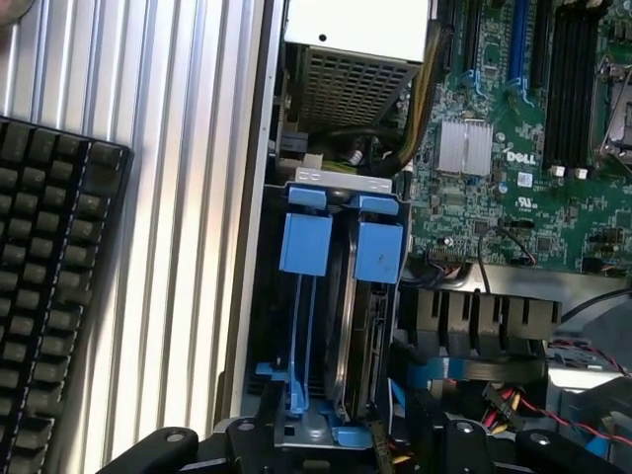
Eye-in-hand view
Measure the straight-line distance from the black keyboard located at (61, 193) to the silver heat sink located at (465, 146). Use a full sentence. The estimated distance from the silver heat sink located at (465, 146) to the black keyboard located at (61, 193) is 30.7 centimetres.
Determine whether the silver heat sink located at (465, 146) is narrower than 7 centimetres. Yes.
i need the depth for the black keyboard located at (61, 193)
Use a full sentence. As far as I can tell, the black keyboard located at (61, 193) is 27.5 centimetres from the camera.
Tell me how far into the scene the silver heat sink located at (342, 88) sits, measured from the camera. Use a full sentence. The silver heat sink located at (342, 88) has a depth from the camera of 20.0 centimetres.
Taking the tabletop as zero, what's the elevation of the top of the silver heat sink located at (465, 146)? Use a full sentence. Measured up from the tabletop, the highest point of the silver heat sink located at (465, 146) is at 4.1 centimetres.
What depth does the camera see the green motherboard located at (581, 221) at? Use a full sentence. Looking through the camera, the green motherboard located at (581, 221) is about 33.0 centimetres away.
